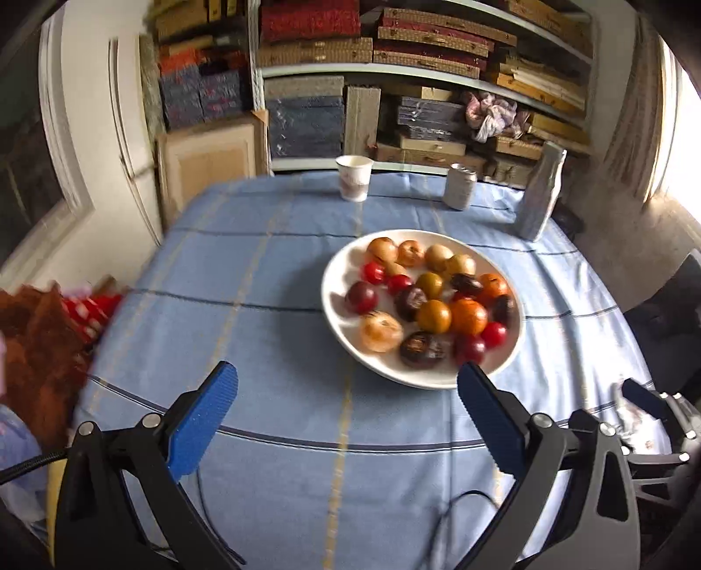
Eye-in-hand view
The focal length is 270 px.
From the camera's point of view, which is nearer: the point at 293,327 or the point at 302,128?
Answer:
The point at 293,327.
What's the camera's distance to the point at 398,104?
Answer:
1089 mm.
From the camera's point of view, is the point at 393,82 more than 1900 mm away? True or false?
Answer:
False.
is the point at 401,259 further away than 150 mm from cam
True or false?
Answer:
True.
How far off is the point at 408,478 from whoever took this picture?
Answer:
198 mm.
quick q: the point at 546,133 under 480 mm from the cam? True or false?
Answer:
False.
